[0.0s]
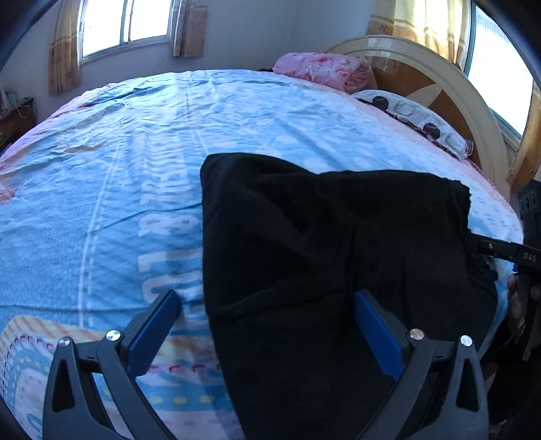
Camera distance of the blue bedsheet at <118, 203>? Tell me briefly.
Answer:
15.0 cm or so.
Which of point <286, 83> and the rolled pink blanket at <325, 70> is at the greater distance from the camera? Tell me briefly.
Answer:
The rolled pink blanket at <325, 70> is the farther one.
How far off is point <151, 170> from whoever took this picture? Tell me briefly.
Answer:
It's roughly 18.8 cm from the lens.
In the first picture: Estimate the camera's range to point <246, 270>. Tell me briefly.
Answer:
Point <246, 270> sits about 10.0 cm away.
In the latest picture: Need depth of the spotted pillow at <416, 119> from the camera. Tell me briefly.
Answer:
Approximately 60.4 cm.
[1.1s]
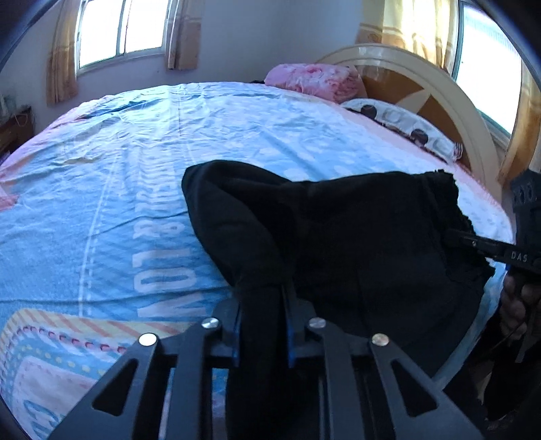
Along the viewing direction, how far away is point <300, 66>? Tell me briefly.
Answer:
I'd say 102.1 cm.
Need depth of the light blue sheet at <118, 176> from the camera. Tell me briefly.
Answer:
Maybe 21.1 cm.
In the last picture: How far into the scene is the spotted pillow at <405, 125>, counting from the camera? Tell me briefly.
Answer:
Maybe 65.6 cm.
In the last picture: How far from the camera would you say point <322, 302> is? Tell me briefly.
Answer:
I'd estimate 12.1 cm.
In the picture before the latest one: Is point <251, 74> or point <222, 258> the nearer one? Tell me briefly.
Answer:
The nearer one is point <222, 258>.
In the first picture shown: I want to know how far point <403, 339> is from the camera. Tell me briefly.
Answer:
About 6.0 cm from the camera.
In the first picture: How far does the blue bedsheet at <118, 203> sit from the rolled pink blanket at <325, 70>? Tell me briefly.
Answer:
Roughly 125.9 cm in a straight line.
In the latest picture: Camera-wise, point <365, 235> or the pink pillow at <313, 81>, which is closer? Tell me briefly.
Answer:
Point <365, 235> is nearer the lens.
